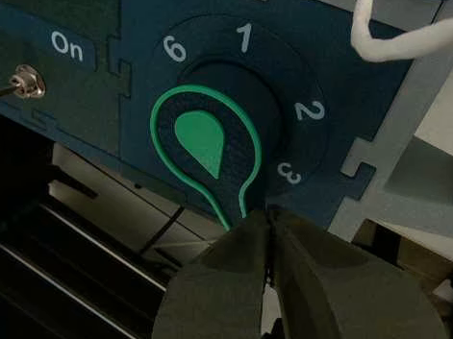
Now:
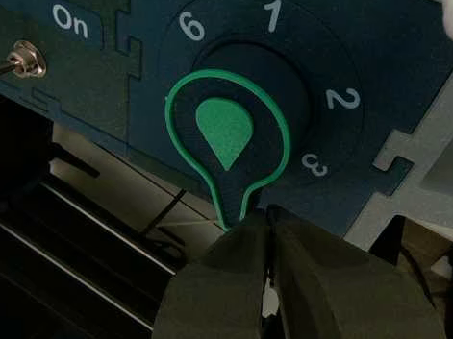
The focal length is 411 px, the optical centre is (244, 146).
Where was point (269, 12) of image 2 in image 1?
[241, 34]
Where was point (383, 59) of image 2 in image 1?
[341, 74]
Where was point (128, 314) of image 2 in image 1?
[123, 333]
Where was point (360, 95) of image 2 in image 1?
[324, 107]
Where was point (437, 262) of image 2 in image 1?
[439, 285]
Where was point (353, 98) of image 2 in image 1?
[319, 110]
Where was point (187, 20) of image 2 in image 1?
[170, 43]
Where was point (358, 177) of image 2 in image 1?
[328, 183]
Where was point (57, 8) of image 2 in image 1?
[55, 34]
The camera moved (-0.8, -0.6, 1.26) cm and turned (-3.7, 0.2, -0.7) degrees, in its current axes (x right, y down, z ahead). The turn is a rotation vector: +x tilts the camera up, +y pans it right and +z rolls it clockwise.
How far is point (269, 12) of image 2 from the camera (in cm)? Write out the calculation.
Match in image 1: (241, 34)
Lens distortion: small
Without the rotation = (241, 34) rotated by (3.7, -0.2, 0.7) degrees = (241, 5)
Disparity in x = 241 - 269 = -28 px
Pixels from centre = 241 - 244 = -3 px
Depth = (focal length * move right - pixels from centre * move ahead) / disparity = (411 * (-0.8) - (-3) * 1.26) / (-28) = (-328.8 - (-3.78)) / (-28) = -325.02 / (-28) = 11.6 cm
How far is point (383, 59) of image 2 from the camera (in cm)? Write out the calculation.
Match in image 1: (341, 74)
Lens distortion: small
Without the rotation = (341, 74) rotated by (3.7, -0.2, 0.7) degrees = (342, 48)
Disparity in x = 342 - 383 = -41 px
Pixels from centre = 342 - 244 = 98 px
Depth = (focal length * move right - pixels from centre * move ahead) / disparity = (411 * (-0.8) - 98 * 1.26) / (-41) = (-328.8 - 123.48) / (-41) = -452.28 / (-41) = 11.0 cm
